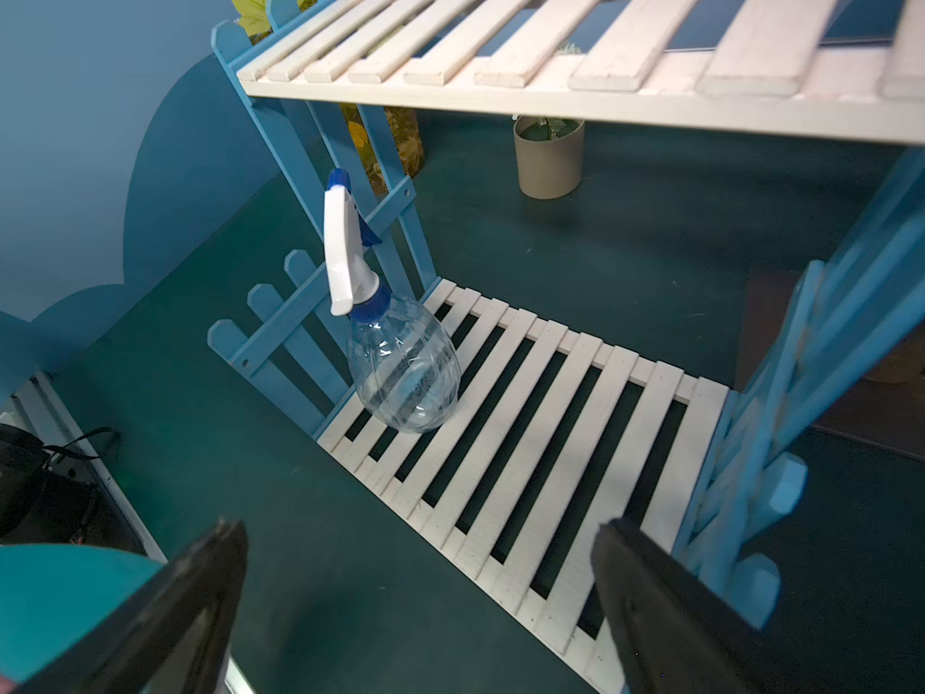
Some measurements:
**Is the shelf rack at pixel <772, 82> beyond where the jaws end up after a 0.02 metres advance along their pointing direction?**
Yep

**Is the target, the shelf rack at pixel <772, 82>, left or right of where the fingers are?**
Right

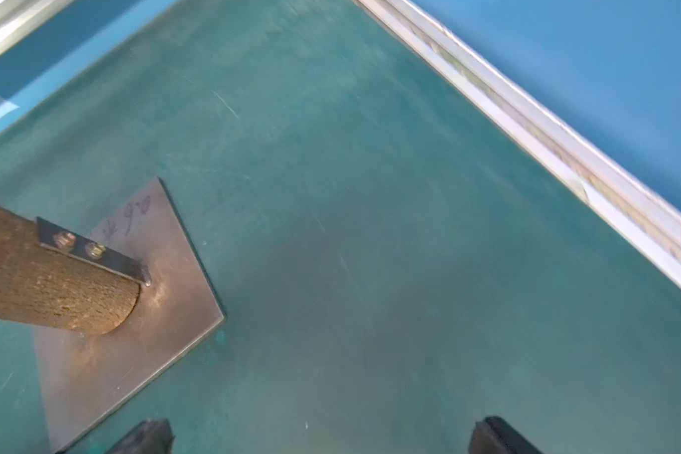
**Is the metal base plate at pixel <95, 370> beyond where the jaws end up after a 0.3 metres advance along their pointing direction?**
Nope

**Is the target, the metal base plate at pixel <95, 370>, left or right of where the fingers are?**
Left

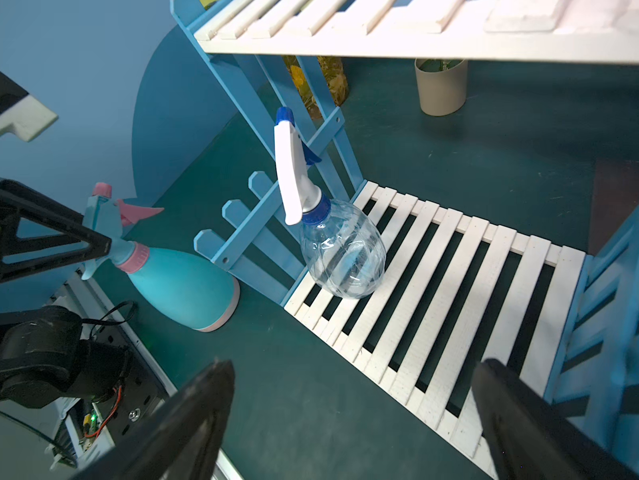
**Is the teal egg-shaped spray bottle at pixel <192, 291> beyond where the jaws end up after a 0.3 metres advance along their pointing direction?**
Nope

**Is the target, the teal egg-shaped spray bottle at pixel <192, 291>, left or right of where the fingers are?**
Left

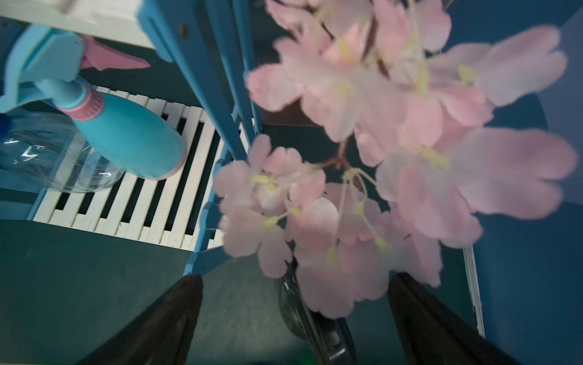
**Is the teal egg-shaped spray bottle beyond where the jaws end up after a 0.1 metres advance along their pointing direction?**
Yep

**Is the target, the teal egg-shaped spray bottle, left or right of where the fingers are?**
Left

